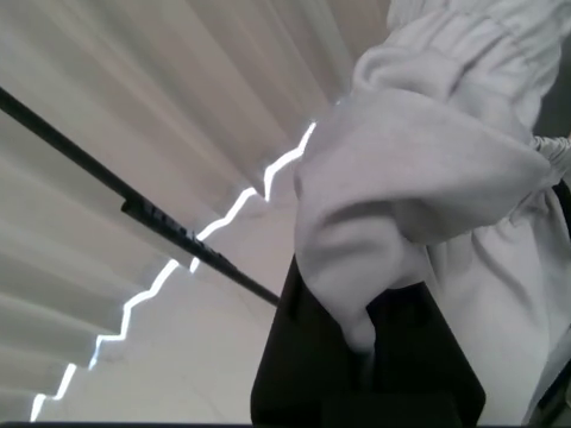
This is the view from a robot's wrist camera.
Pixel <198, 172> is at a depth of 1.4 metres.
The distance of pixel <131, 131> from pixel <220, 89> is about 0.3 metres.
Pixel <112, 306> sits 1.5 metres from the camera.
